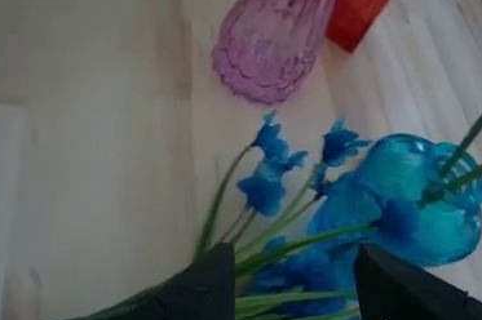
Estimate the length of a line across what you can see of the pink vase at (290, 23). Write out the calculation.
Real size ≈ 5.8 cm
Endpoints: (235, 5), (323, 34)
Apparent size = √((323 − 235)² + (34 − 5)²) = 93 px
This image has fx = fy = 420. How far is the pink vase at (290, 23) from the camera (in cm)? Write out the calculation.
Depth = focal length × real size ÷ apparent size = 420 × 5.8 ÷ 93 = 26.2 cm
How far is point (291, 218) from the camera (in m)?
0.25
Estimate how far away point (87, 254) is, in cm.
20.5
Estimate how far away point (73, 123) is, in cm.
23.2
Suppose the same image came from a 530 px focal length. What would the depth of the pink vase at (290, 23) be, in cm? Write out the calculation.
Depth = focal length × real size ÷ apparent size = 530 × 5.8 ÷ 93 = 33.1 cm
